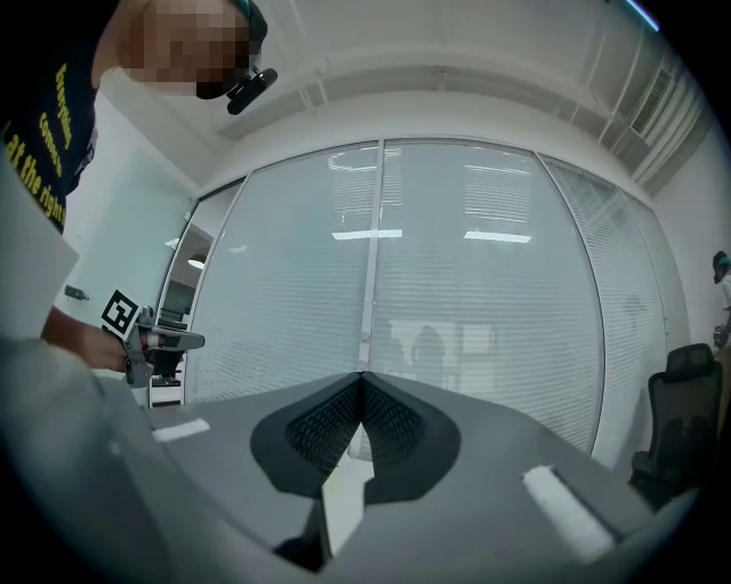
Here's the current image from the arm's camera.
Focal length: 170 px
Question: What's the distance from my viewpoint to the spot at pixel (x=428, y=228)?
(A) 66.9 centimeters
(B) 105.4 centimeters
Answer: A

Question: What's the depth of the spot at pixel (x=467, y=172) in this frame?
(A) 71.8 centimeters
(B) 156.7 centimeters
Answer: A

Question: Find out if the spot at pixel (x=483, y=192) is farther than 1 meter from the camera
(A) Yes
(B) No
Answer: B

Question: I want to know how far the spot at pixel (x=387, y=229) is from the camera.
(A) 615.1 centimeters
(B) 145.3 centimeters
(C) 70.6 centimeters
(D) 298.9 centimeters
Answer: C

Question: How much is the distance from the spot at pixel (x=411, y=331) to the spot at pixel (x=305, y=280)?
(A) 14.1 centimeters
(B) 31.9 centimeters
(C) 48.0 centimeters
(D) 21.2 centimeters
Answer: C

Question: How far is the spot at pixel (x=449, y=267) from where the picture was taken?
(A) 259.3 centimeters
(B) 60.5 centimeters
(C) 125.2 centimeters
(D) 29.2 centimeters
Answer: B

